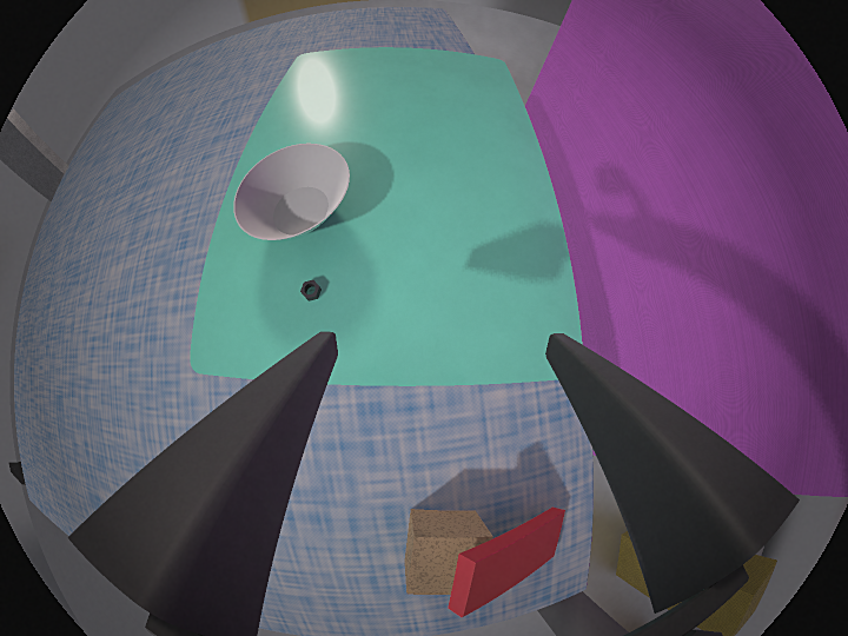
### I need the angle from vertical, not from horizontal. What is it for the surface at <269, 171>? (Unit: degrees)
About 32 deg

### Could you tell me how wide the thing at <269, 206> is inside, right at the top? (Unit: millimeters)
About 90 millimeters

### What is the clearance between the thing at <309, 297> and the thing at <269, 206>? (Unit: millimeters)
About 33 millimeters

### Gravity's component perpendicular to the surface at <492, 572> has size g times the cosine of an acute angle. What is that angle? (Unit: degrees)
About 33 deg

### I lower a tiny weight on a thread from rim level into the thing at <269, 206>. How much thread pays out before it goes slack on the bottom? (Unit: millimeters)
About 32 millimeters

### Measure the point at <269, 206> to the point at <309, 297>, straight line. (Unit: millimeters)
About 93 millimeters

